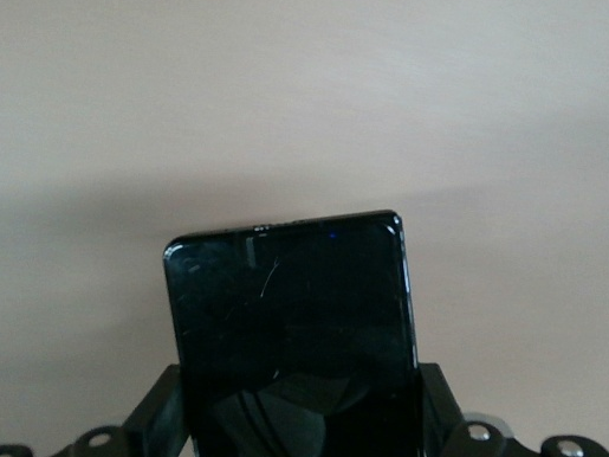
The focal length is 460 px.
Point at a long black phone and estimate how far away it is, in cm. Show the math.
Location: (292, 313)
Edges: (182, 373), (415, 344)
Span in the image = sqrt((415 - 182)^2 + (373 - 344)^2) = 235 px
True span ≈ 7.1 cm
Depth = focal length * true span / span in the image = 460 * 7.1 / 235 = 13.9 cm
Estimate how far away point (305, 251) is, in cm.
13.6
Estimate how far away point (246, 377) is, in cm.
13.8
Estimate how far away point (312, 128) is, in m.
0.229
